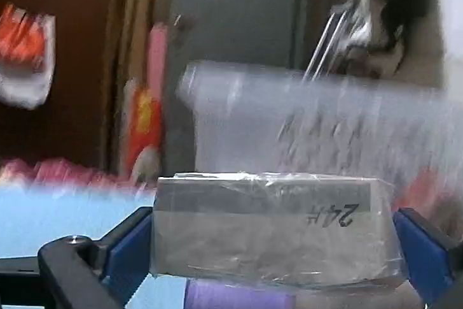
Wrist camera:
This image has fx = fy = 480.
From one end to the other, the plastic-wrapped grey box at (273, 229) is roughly 7 centimeters.
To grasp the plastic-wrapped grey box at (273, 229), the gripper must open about 3 centimeters.
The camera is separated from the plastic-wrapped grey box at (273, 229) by 13 centimeters.
